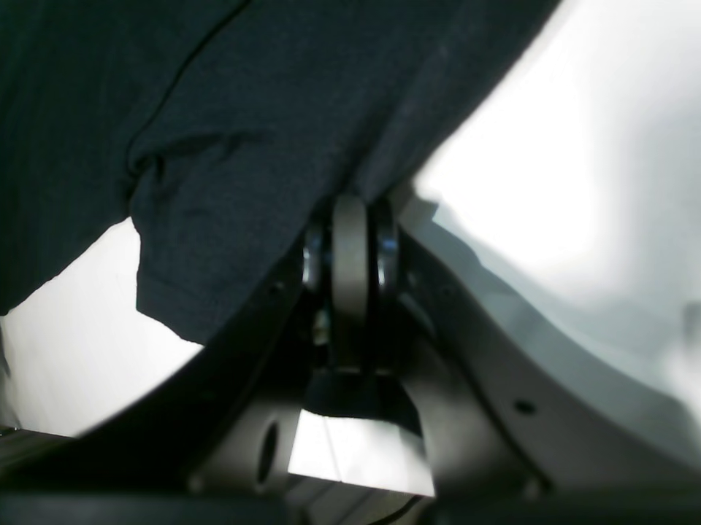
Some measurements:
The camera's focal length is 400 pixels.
Along the optical axis, the point at (x=77, y=340) is offset behind the point at (x=659, y=210) by 209 millimeters.
The image puts the point at (x=394, y=264) at a depth of 91 millimeters.
The distance from the point at (x=394, y=264) to the point at (x=38, y=406) is 435 millimeters.
